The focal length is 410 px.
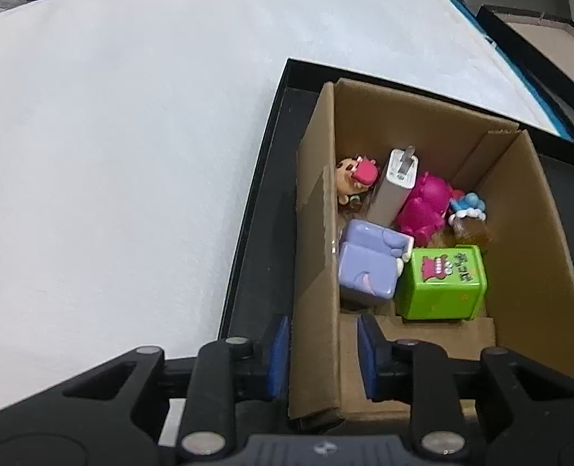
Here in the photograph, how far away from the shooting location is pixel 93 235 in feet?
0.910

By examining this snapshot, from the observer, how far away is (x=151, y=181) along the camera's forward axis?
308mm

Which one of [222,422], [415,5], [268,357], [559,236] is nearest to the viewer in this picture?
[222,422]

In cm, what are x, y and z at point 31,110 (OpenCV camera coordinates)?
(-25.1, -11.6, 32.8)

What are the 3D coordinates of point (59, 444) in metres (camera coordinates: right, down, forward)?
(-0.040, 0.036, 0.055)

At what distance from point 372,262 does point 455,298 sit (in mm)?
60

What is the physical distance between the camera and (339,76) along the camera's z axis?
0.369m

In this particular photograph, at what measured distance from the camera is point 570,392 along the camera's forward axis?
0.214 feet

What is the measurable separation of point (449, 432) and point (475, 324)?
0.235 meters

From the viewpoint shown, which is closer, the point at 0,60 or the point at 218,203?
the point at 218,203

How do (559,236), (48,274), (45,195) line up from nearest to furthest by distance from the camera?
(559,236) < (48,274) < (45,195)

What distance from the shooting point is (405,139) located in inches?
11.12

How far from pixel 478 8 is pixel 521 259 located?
68.7 centimetres

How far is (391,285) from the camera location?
237 mm

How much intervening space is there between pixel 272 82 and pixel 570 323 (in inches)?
13.22

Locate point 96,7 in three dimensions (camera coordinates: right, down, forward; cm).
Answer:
(-24.6, -28.0, 41.9)

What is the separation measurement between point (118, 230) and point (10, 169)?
0.131 metres

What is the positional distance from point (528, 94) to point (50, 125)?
56.4 centimetres

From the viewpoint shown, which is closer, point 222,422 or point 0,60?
point 222,422

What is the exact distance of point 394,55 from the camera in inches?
17.63

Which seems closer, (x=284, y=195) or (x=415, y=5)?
(x=284, y=195)

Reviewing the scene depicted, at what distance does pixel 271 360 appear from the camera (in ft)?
0.341

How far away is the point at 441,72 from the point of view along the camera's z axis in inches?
17.62
